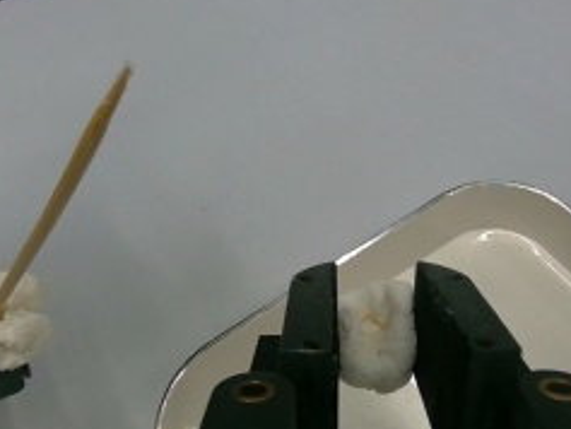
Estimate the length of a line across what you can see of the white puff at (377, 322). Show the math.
True size ≈ 2.1 cm
Edge pixels: (377, 280), (377, 391)
Size in the image = 391 - 280 = 111 px
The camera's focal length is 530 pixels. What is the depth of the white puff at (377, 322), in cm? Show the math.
Distance from the camera = focal length * true size / size in the image = 530 * 2.1 / 111 = 10.0 cm
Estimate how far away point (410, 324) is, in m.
0.095
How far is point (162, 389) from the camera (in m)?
0.183
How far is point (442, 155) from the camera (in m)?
0.214
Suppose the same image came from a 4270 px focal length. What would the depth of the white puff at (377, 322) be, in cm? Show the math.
Distance from the camera = focal length * true size / size in the image = 4270 * 2.1 / 111 = 80.8 cm
